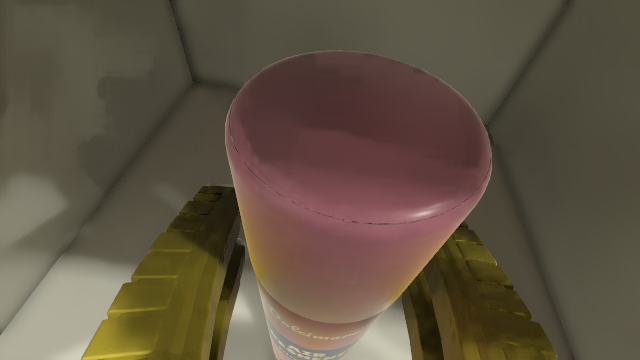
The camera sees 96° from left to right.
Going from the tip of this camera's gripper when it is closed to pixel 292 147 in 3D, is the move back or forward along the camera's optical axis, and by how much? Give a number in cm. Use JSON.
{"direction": "back", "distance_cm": 9.4}

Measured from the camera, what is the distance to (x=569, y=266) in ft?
0.812

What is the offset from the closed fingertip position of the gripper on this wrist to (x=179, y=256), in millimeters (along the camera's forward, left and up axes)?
(-57, 45, 6)

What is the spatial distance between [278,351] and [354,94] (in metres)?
0.154

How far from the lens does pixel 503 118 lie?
37.9 cm

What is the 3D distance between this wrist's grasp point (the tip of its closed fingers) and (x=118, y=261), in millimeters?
211

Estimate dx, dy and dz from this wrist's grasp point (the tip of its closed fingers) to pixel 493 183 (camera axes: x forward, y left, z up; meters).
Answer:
(0.200, -0.203, 0.025)

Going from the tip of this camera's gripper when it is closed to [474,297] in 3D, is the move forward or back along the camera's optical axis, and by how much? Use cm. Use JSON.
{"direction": "back", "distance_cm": 5.9}

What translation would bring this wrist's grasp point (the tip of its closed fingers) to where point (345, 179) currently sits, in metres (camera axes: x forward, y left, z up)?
(-0.098, -0.001, 0.029)

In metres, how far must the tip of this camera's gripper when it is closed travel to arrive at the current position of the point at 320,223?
0.102

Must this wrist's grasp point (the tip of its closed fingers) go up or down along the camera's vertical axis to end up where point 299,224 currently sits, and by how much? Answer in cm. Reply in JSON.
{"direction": "up", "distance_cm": 2.2}

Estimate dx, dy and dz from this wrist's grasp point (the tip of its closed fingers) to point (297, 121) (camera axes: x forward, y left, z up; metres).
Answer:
(-0.090, 0.007, 0.040)

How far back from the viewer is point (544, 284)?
26.8 cm

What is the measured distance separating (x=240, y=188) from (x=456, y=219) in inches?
1.49

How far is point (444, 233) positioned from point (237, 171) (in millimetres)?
37

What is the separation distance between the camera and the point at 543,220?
28.4cm

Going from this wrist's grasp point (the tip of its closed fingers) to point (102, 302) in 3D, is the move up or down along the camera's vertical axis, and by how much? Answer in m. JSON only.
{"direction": "down", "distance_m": 0.068}

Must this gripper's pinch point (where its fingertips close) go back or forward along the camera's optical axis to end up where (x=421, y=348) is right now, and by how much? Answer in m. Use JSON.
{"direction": "back", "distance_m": 0.041}

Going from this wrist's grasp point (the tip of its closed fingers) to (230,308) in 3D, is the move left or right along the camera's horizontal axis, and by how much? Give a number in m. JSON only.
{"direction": "left", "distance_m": 0.039}

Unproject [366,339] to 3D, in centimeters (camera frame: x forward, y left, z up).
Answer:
(22.7, -3.6, -12.5)
